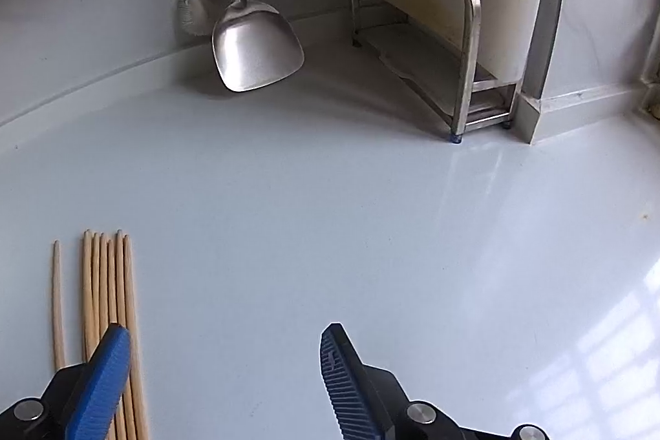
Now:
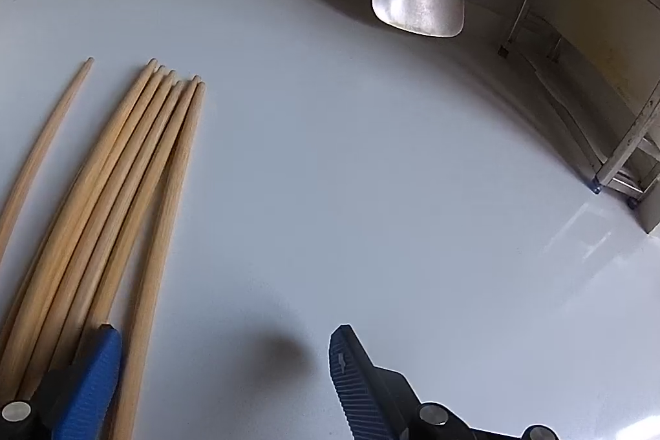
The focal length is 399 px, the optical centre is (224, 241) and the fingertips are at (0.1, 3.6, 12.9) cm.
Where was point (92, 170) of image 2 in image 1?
[90, 336]
